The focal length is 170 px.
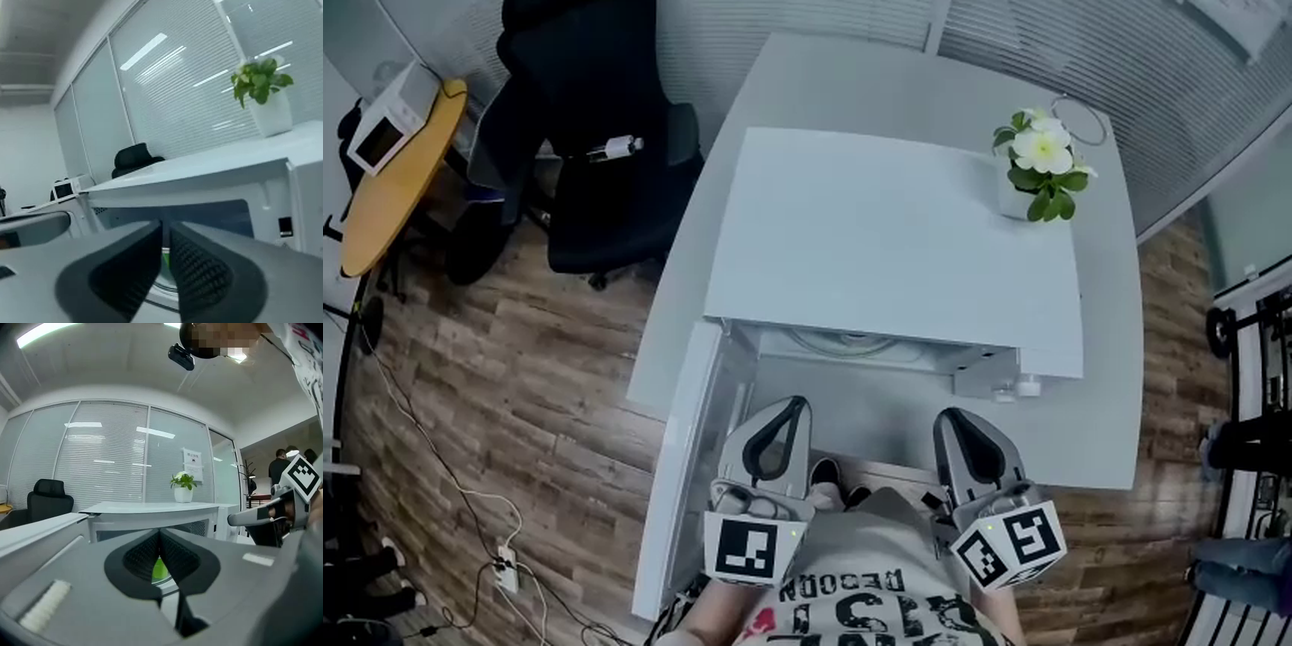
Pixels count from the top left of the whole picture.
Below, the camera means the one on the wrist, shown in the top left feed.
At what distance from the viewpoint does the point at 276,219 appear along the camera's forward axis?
0.135 metres

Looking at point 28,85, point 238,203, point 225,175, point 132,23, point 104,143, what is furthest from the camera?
point 28,85

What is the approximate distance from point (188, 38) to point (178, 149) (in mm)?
794

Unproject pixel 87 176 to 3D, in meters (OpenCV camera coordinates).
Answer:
(-0.973, 0.214, 2.141)

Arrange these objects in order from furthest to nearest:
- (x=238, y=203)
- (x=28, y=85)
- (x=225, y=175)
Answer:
(x=28, y=85) > (x=238, y=203) > (x=225, y=175)

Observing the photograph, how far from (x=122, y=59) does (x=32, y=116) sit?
8.009 feet

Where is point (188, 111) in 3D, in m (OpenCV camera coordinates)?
(0.180, -0.337, 1.102)

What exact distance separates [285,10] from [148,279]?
1.178 meters

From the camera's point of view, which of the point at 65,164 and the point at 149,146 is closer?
the point at 149,146

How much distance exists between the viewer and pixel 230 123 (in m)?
0.942

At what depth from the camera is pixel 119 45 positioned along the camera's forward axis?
4.521ft

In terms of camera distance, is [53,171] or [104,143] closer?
[104,143]

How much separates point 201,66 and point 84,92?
1610mm

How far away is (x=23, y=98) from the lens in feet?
8.516

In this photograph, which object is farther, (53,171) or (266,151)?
(53,171)

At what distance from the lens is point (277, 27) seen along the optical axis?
0.612 m

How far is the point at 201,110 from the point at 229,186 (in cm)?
97.1

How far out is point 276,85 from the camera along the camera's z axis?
0.682 ft

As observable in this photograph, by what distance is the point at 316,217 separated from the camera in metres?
0.091

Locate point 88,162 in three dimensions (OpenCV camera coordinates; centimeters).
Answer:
(-98.2, 3.9, 222.2)

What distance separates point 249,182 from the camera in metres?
0.142

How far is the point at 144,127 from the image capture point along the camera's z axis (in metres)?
1.395

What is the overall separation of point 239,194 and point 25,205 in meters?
3.385
